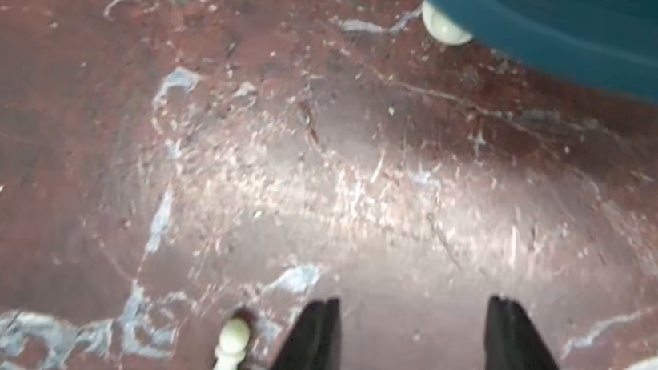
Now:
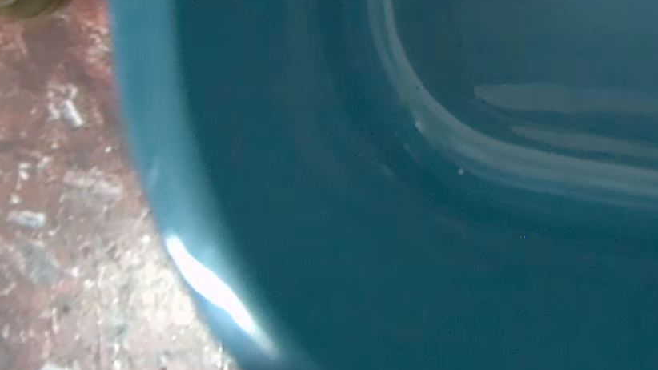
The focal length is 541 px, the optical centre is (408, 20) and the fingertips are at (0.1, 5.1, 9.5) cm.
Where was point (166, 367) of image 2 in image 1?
[265, 77]
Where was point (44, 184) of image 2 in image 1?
out of view
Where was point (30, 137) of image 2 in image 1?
out of view
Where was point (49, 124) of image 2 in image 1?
out of view
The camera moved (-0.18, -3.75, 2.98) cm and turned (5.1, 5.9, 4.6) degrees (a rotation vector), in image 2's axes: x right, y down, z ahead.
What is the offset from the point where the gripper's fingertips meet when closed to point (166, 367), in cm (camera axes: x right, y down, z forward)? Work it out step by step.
In image 1: (265, 77)
Lens distortion: small
Without the rotation = (265, 77) rotated by (-5.1, -5.9, -4.6) degrees = (208, 143)
Disparity in y = 143 - 367 = -224 px
Pixels from centre = 143 - 20 = 123 px
Depth = (focal length * move down - pixels from centre * move ahead) / disparity = (541 * (-3.75) - 123 * 2.98) / (-224) = (-2028.75 - 366.54) / (-224) = -2395.29 / (-224) = 10.7 cm
Right of the camera: about -4.8 cm
Down from the camera: about 6.4 cm
From the fingertips = (right, down, depth) - fingertips = (-4.8, 6.4, 10.7) - (0.1, 5.1, 9.5) = (-4.9, 1.3, 1.2) cm
Between the fingers? maybe
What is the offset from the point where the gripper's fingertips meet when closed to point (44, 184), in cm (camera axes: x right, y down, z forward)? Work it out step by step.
In image 1: out of view, so can't triangulate
Depth by eye: about 11.5 cm
Right of the camera: about -7.7 cm
Down from the camera: about 3.3 cm
From the fingertips = (right, down, depth) - fingertips = (-7.7, 3.3, 11.5) - (0.1, 5.1, 9.5) = (-7.8, -1.8, 2.0) cm
Between the fingers? no
